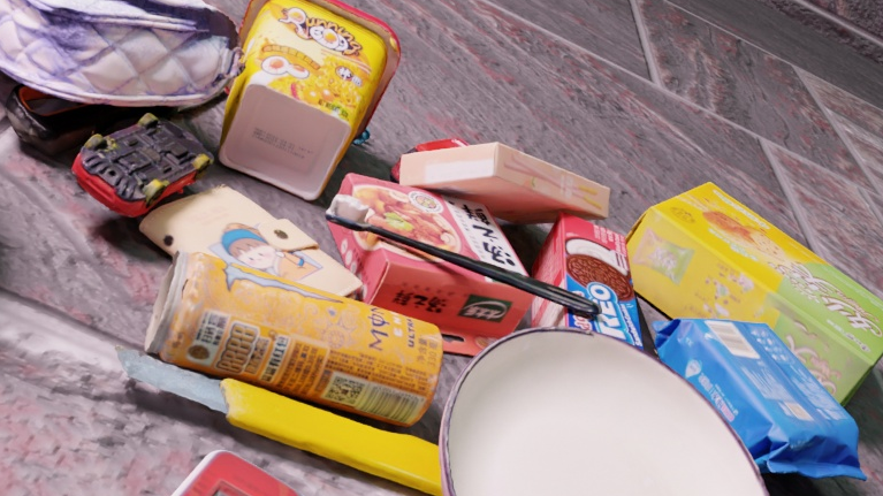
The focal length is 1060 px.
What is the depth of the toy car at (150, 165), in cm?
62.1
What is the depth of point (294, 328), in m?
0.519
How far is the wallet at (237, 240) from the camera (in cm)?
63.1
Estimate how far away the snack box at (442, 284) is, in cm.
69.4
